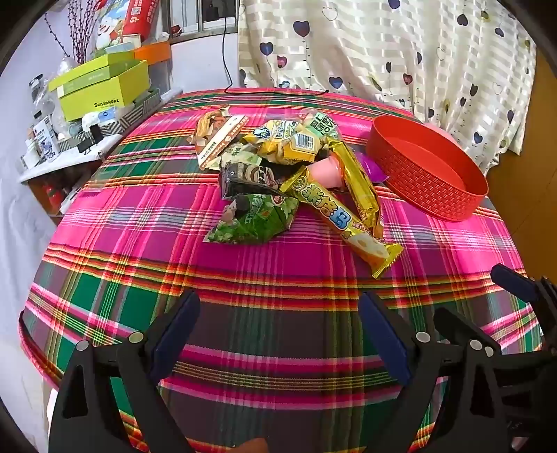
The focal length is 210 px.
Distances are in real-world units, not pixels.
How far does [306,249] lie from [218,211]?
0.098 meters

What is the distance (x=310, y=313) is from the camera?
0.155 metres

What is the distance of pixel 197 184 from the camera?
240 mm

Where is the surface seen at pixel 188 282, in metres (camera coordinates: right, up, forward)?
(-0.074, -0.040, 0.166)

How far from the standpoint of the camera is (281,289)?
0.546 ft

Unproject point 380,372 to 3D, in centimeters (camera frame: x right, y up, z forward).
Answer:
(7.8, -10.5, 12.3)

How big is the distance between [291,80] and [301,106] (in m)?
0.267

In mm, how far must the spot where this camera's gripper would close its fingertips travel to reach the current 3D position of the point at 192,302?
53

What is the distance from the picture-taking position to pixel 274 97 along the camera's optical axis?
0.465m

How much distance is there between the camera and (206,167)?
24.2 centimetres

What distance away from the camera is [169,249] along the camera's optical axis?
0.606 ft

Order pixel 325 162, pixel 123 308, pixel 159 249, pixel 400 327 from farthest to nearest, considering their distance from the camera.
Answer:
1. pixel 325 162
2. pixel 159 249
3. pixel 123 308
4. pixel 400 327

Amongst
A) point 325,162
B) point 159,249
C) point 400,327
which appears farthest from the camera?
point 325,162

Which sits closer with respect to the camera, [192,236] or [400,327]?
[400,327]

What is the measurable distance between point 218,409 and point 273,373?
49 mm

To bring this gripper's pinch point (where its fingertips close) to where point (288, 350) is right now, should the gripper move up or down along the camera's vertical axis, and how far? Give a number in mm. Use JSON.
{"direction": "down", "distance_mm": 48}

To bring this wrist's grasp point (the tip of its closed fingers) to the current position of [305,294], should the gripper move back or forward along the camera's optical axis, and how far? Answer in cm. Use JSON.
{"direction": "forward", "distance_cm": 3.4}

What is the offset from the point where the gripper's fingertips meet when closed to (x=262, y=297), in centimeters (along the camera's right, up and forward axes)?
(-1.1, -1.5, 3.1)

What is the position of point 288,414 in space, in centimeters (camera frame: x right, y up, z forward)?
(0.8, -12.2, 10.7)

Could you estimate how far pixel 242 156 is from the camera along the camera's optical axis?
243 mm

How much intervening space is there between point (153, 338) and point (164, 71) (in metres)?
0.881

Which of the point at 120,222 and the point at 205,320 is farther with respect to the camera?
the point at 120,222

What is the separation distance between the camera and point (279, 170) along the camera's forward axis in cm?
24.5

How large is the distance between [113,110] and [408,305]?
0.656m

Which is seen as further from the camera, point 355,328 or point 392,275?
point 392,275

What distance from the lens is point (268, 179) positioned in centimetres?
23.3

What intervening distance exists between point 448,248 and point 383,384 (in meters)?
0.174
